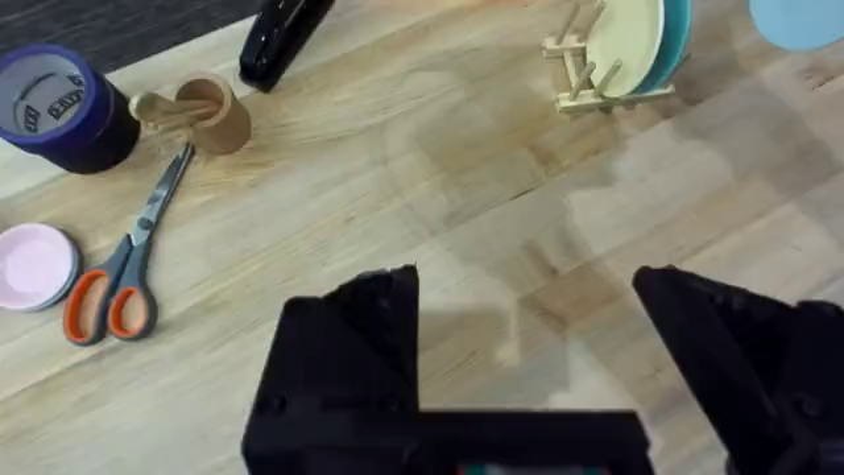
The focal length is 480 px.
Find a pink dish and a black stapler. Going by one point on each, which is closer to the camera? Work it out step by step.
Pink dish: at (32, 264), depth ≈ 44.2 cm
Black stapler: at (285, 32), depth ≈ 49.4 cm
Comparison: 44.2 < 49.4
Answer: pink dish
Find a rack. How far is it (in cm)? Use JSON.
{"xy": [579, 73], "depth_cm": 52.0}
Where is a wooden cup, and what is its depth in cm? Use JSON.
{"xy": [211, 119], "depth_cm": 43.5}
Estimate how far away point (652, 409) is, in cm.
44.1
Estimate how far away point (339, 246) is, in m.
0.468
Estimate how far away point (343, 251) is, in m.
0.467
